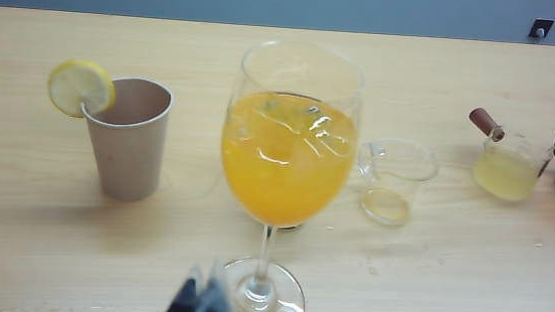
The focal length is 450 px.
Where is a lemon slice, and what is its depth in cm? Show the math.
Location: (80, 86)
Edges: (47, 89), (115, 89)
Size in the image = 115 − 47 = 68 px
Physical size ≈ 5.5 cm
Depth = focal length × physical size / size in the image = 450 × 5.5 / 68 = 36.4 cm
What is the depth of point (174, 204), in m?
0.418
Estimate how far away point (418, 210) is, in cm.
44.7
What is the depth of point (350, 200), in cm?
44.9
